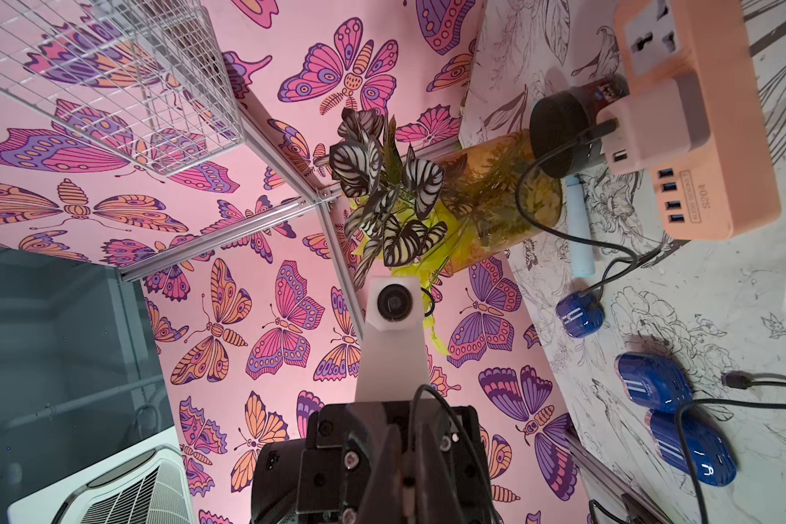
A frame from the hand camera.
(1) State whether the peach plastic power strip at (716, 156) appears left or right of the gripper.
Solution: right
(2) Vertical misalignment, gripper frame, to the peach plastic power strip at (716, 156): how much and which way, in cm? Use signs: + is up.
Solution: 6.2
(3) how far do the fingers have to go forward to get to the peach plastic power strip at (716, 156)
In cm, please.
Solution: 12.7
